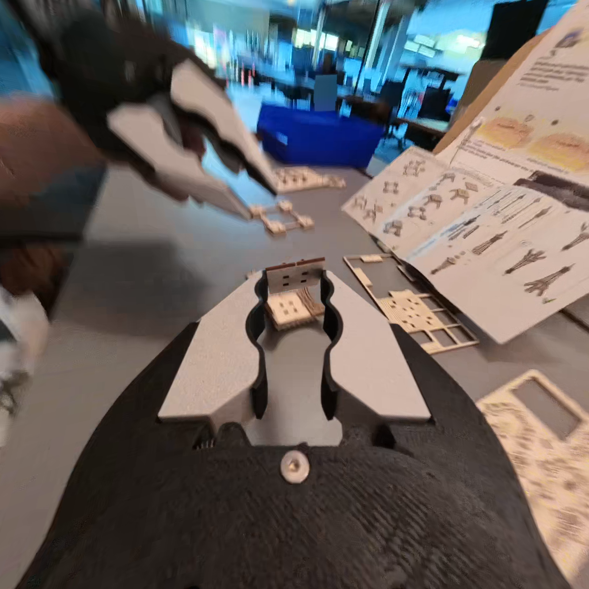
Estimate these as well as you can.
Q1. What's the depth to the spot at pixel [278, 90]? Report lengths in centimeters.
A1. approx. 438.9 centimeters

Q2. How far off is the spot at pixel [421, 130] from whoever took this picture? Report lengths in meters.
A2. approx. 2.087 meters

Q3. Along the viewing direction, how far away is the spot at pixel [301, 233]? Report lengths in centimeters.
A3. approx. 38.5 centimeters

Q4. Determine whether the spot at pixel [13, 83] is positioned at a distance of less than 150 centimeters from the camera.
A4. no

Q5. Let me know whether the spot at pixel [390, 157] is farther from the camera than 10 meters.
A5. no

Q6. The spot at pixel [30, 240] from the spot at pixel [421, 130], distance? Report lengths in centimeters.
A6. approx. 261.5 centimeters

